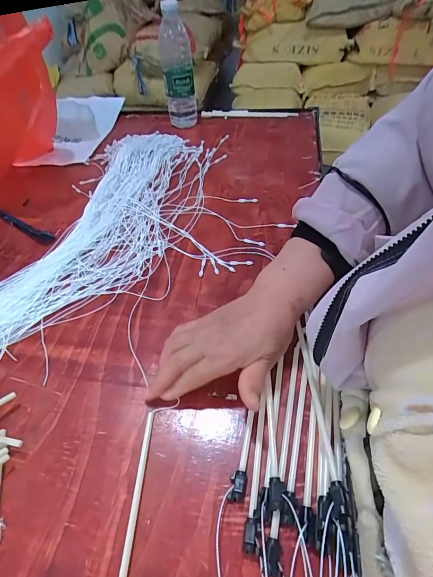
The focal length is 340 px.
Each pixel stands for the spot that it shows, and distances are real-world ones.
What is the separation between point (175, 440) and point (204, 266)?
0.235 metres

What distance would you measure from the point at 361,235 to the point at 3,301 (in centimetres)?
43.7

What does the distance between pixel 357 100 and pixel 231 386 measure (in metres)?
2.322

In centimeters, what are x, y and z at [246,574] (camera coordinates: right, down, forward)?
(2.3, 21.5, 25.3)

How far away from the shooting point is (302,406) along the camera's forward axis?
33.7 cm

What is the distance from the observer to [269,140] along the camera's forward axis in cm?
69.6

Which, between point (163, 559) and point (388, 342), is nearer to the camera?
point (388, 342)

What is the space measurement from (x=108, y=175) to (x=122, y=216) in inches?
5.31

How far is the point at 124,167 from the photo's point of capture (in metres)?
0.654

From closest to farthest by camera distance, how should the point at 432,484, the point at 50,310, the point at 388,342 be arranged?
the point at 432,484 → the point at 388,342 → the point at 50,310

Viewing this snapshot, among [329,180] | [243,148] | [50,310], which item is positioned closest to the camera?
[329,180]

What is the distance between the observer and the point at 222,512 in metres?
0.279

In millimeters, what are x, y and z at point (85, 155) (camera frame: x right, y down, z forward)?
(-274, -280, 715)

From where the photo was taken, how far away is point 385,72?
6.725 feet

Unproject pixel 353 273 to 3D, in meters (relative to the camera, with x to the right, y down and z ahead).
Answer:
(0.100, -0.011, 0.252)

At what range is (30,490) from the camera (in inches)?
11.80

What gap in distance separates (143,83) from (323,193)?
2615 mm

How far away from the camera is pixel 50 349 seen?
400mm

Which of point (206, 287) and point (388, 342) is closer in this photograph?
point (388, 342)

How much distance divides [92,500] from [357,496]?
220 millimetres

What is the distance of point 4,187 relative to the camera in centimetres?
66.3

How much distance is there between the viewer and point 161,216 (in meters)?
0.551

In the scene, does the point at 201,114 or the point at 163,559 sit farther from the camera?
the point at 201,114
